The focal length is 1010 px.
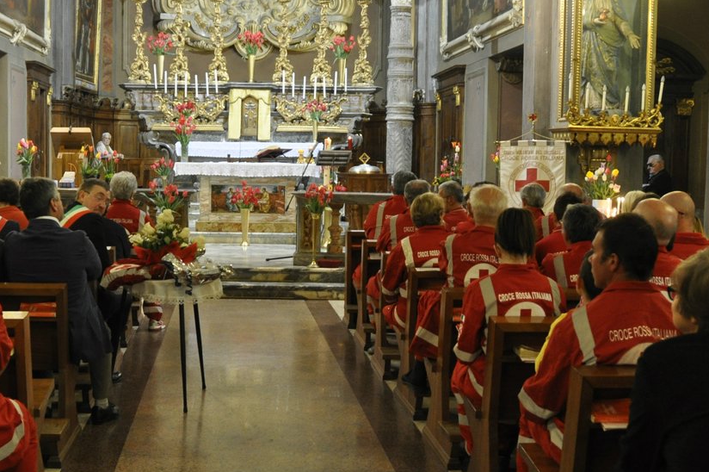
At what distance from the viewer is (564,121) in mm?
11315

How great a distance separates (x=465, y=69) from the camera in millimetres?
15610

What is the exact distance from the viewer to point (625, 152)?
11690 millimetres

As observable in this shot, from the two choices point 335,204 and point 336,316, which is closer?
point 336,316

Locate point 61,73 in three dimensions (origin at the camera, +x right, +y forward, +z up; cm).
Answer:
(-496, 1678, 275)

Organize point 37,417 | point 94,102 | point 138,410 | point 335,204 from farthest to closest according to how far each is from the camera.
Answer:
point 94,102 → point 335,204 → point 138,410 → point 37,417

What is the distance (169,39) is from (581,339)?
648 inches

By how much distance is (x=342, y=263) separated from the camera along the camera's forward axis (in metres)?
11.6

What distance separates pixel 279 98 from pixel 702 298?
1672 cm

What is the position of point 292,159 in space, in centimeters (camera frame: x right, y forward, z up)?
(-96, 1540, 116)

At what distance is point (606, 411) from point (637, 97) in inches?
347

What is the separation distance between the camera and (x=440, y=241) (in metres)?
6.29

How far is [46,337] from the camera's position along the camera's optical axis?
4.97 m

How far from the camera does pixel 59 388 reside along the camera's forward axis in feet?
16.6

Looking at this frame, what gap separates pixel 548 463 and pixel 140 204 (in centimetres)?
884

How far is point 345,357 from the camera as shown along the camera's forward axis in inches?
299

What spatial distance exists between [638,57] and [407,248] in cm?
620

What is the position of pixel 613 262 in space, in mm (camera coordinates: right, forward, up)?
(856, 3459, -89)

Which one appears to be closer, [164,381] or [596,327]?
[596,327]

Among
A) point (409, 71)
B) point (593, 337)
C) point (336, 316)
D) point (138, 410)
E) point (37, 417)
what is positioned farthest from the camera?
point (409, 71)

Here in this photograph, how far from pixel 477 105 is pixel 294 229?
10.5 ft

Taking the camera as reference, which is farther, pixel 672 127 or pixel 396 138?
pixel 672 127

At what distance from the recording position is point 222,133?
17.6m
